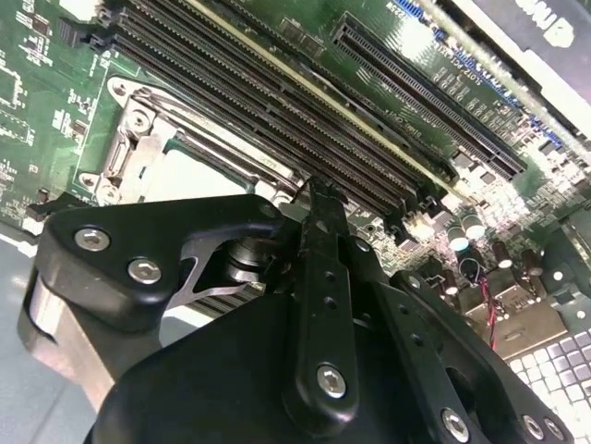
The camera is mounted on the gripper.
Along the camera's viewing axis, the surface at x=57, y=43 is 137 millimeters out.
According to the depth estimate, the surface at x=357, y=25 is 119 millimeters from the camera.
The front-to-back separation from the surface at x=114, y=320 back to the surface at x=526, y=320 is 109 millimeters.
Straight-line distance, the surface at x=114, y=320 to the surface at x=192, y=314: 173 millimeters.
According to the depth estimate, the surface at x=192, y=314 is 232 millimeters from the camera.
